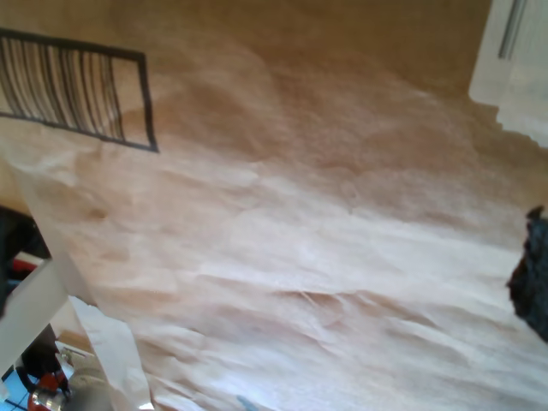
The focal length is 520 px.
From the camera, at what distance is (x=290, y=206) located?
7.57 inches

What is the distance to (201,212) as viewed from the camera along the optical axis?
0.718 feet

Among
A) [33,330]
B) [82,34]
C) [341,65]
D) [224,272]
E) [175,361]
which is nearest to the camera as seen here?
[341,65]

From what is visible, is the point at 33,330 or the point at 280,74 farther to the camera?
the point at 33,330

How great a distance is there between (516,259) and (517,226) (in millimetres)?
17

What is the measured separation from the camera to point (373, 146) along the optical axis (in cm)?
15.9

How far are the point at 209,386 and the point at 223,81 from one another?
0.860ft

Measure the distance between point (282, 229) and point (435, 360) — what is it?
9.9 centimetres

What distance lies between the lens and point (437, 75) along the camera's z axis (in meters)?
0.141

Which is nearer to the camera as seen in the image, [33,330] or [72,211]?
[72,211]

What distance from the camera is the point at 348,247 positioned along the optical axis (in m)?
0.201

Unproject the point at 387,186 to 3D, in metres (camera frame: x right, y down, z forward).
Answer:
(0.037, -0.007, 0.168)

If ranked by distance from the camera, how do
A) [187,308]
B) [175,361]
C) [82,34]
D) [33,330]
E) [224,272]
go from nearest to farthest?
[82,34], [224,272], [187,308], [175,361], [33,330]

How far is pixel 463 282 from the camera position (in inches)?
7.63

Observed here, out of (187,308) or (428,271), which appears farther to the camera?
(187,308)

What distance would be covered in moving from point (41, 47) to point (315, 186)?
105mm

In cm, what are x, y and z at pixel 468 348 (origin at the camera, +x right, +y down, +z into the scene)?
(8.4, 5.9, 22.4)

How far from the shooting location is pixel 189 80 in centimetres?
16.8

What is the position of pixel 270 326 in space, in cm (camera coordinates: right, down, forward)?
(-0.1, 6.4, 28.1)

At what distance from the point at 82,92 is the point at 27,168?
0.247ft

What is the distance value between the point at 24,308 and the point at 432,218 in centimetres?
40.3

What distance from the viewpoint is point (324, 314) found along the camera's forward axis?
25.3 cm

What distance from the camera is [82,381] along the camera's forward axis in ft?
2.044
